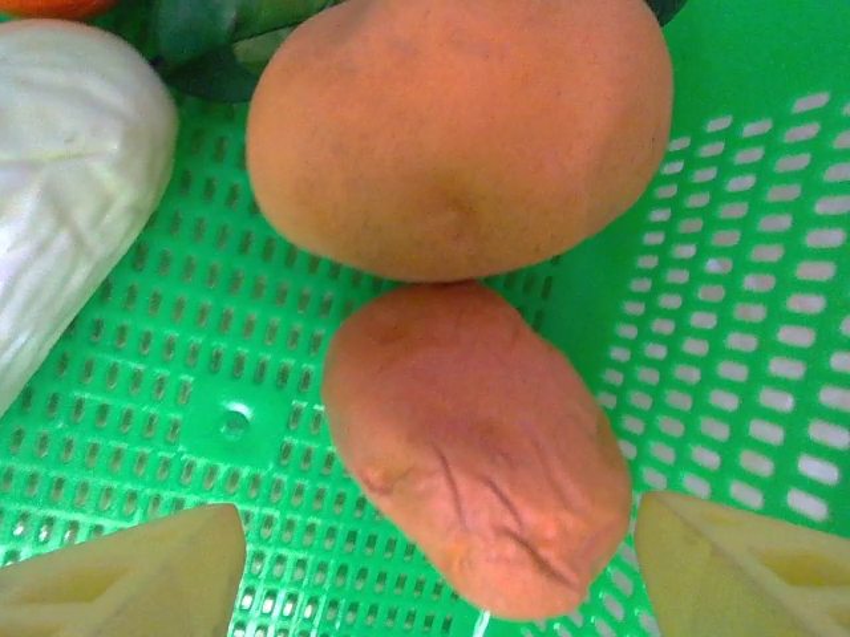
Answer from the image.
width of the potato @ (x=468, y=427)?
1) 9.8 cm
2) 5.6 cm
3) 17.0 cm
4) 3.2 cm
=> 2
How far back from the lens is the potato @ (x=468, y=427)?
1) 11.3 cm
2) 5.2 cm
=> 1
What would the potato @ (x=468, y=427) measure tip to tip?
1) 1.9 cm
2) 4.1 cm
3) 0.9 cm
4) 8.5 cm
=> 4
